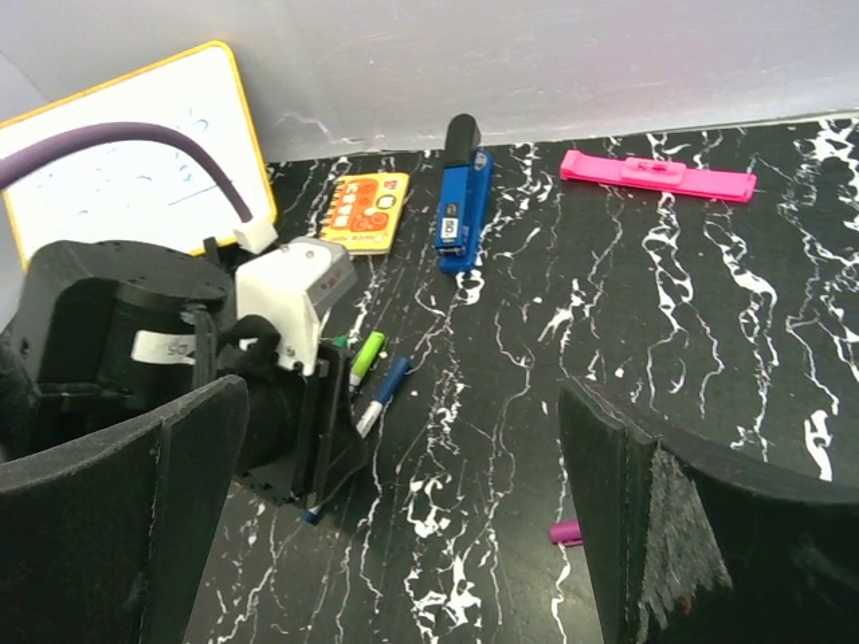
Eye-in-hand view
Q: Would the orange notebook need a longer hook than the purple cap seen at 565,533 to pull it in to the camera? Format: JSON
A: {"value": "yes"}
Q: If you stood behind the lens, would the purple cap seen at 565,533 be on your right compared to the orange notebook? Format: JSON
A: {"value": "yes"}
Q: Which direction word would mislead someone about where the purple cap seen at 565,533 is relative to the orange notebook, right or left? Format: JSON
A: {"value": "left"}
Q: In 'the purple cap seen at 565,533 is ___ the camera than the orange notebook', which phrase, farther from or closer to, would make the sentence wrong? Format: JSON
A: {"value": "farther from"}
